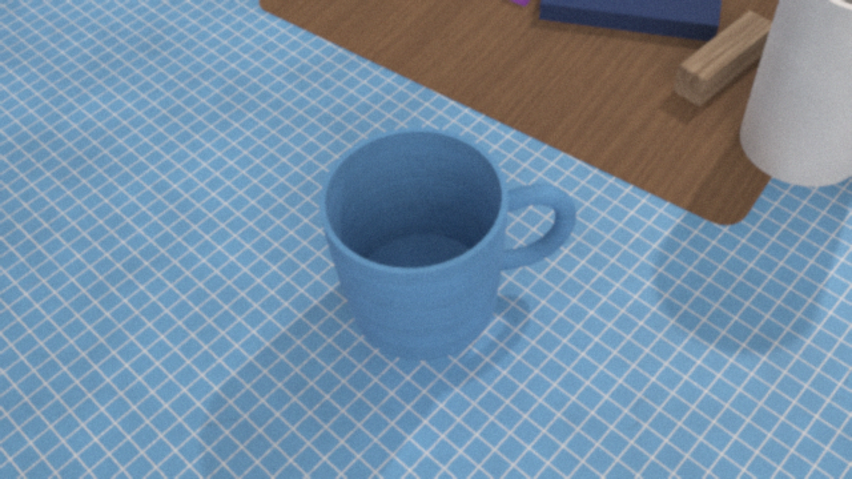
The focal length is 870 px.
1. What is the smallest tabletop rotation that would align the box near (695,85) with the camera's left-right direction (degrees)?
Roughly 42 degrees
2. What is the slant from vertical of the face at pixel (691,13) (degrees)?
Roughly 90 degrees
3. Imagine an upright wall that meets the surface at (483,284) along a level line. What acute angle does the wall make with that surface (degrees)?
Roughly 3 degrees
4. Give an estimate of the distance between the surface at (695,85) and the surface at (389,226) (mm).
Roughly 204 millimetres
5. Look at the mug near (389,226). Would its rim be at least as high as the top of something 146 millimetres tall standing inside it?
No
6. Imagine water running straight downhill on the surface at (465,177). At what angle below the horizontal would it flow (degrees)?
Roughly 88 degrees
